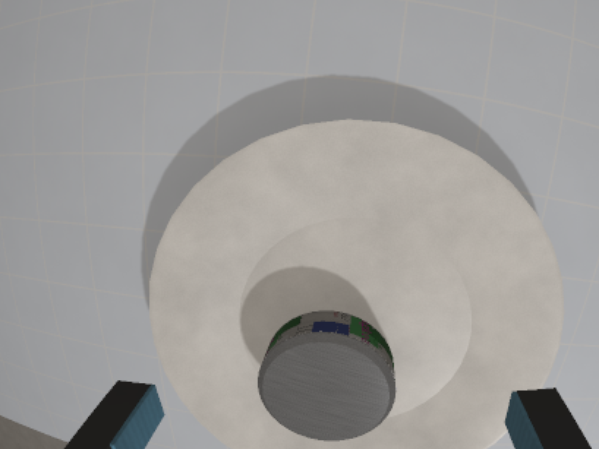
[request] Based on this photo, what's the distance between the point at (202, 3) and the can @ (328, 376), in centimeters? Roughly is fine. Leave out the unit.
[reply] 23
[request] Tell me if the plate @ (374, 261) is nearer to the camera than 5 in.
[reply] No.
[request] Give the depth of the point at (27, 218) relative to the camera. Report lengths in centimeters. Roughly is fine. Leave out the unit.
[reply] 28
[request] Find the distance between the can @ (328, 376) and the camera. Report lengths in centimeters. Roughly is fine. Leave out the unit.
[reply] 22
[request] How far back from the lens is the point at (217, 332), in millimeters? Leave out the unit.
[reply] 263
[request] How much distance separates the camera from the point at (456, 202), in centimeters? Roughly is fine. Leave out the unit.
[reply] 21
